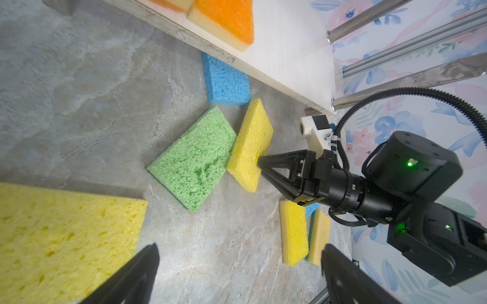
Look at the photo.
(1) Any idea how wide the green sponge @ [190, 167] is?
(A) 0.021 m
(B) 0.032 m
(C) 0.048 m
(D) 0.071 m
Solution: D
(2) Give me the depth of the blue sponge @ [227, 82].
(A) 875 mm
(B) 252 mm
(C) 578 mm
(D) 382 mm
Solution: B
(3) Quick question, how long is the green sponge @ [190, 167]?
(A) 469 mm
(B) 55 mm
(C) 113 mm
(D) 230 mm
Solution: C
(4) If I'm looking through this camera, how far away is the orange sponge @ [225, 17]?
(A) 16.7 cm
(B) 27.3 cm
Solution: A
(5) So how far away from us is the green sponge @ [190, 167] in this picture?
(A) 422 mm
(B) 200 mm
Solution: B
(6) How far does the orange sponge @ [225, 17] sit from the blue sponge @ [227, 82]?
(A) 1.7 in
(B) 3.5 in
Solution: B
